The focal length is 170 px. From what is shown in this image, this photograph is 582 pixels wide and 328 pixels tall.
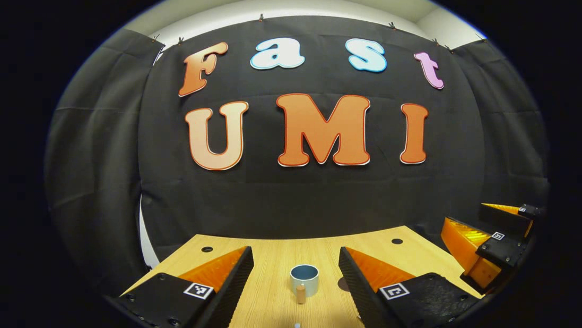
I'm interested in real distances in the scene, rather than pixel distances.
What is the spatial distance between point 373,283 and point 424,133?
0.858 meters

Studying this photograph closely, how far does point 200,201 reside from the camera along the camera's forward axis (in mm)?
735

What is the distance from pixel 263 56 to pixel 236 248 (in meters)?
1.022

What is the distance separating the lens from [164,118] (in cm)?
67.6

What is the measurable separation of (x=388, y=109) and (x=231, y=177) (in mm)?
782

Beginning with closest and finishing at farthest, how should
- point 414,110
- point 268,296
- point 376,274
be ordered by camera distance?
point 376,274, point 268,296, point 414,110

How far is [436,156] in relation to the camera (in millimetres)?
640

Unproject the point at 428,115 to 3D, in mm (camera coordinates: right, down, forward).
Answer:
(691, -296, 618)

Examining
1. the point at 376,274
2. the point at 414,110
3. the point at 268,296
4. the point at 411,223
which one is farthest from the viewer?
the point at 411,223

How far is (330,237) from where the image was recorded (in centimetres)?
72.9

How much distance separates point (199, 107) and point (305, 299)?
0.934 m

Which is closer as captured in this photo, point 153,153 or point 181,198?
point 153,153

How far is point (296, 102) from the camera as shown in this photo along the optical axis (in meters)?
0.658

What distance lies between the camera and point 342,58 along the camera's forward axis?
630mm

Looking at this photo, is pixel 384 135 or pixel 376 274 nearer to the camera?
pixel 376 274

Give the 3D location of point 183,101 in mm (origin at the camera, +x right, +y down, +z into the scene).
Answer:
(-552, -372, 694)

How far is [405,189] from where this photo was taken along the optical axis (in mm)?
674

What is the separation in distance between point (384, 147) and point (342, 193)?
11.77 inches

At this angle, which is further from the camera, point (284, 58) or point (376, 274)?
point (284, 58)

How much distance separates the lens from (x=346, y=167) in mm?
678

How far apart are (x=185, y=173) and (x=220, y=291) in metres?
0.815

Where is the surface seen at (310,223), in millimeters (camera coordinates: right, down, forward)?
(87, 300, 716)

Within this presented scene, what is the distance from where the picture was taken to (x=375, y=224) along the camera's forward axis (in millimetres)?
706
